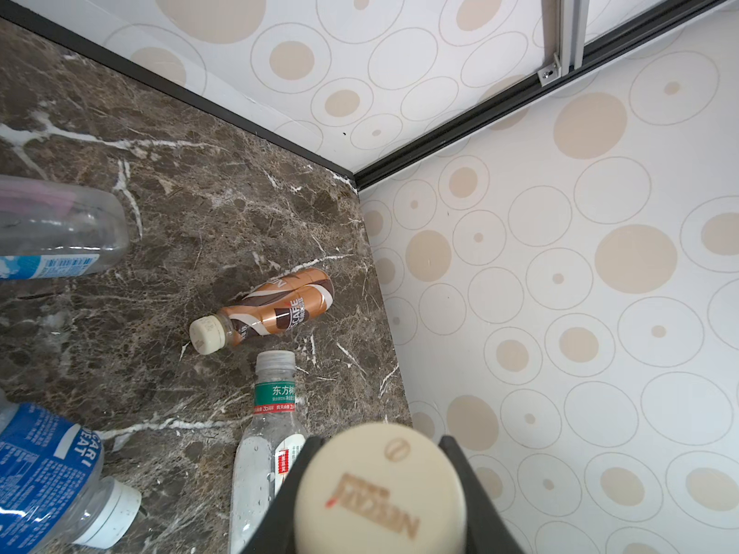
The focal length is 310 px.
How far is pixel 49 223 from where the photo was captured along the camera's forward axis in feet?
0.648

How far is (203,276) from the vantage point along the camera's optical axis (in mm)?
331

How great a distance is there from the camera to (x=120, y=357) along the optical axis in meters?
0.254

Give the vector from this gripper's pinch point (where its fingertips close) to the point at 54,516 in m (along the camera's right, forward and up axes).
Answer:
(-0.164, 0.069, -0.064)

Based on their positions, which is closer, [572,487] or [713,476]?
[713,476]

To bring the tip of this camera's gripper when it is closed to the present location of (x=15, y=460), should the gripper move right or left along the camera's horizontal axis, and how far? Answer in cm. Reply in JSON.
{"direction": "left", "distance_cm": 17.6}

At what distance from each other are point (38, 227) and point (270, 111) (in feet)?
1.179

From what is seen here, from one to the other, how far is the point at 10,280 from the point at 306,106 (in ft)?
1.332

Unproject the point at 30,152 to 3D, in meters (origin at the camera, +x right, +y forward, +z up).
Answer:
(-0.258, 0.243, 0.089)

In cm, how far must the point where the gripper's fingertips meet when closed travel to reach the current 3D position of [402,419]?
53.4

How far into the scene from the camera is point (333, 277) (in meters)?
0.520

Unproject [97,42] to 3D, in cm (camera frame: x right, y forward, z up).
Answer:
(-27.5, 32.1, 22.2)

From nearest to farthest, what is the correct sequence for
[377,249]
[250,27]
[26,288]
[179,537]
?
[26,288], [179,537], [250,27], [377,249]

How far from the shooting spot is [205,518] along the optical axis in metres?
0.273

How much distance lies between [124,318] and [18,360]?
6.3 cm

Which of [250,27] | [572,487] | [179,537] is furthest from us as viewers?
[572,487]

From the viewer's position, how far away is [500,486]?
60.2cm

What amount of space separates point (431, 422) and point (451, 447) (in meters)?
0.651

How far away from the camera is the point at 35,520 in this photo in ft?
0.517

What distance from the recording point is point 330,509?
64 mm

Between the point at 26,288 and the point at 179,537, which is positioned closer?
the point at 26,288

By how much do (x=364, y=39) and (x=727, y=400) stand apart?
701 millimetres

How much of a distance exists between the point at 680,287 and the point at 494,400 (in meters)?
0.345

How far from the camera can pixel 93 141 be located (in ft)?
0.914

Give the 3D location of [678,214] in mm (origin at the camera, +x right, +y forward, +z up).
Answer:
(476, 463, 90)

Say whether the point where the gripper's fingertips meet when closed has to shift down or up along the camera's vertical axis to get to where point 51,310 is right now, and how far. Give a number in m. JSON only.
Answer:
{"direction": "up", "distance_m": 0.029}

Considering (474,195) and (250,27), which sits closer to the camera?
(250,27)
